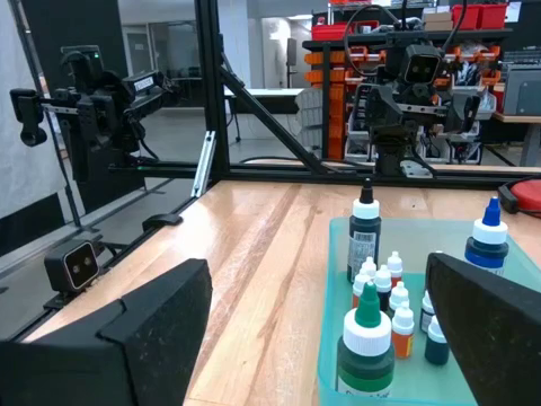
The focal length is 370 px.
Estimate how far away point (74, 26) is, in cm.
233.5
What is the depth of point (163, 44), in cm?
428.2
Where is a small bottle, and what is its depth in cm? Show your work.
Position in the image: (402, 321)
Edges: (403, 307), (403, 358)
Apparent size = 358 − 307 = 51 px
Real size ≈ 4.3 cm
Depth = focal length × real size ÷ apparent size = 370 × 4.3 ÷ 51 = 31.2 cm
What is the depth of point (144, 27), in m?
4.238
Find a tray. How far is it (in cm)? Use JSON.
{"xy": [427, 384], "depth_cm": 28.3}
